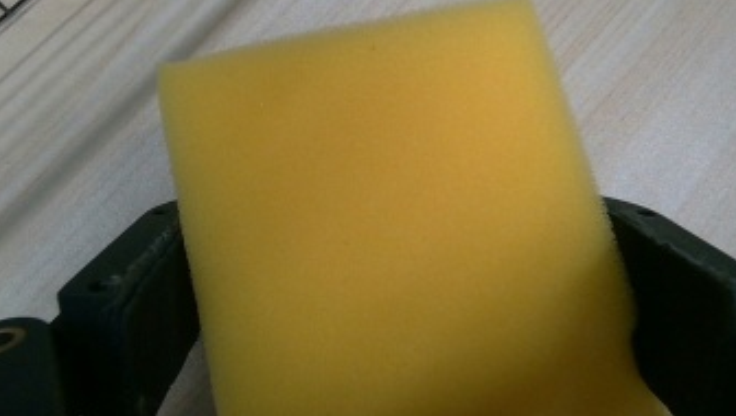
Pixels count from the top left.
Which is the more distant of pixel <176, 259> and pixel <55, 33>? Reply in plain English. From the camera's viewpoint, the farther of pixel <176, 259> and pixel <55, 33> is pixel <55, 33>.
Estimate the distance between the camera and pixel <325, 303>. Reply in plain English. In this image, the depth of pixel <325, 303> is roughly 7.5cm.
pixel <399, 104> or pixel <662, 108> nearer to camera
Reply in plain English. From the camera's viewpoint, the closer of pixel <399, 104> and pixel <662, 108> is pixel <399, 104>.
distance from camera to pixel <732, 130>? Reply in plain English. Judging by eye, pixel <732, 130> is 12.0cm from the camera.
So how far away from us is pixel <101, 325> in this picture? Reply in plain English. In camera coordinates, pixel <101, 325> has a depth of 6.1cm.
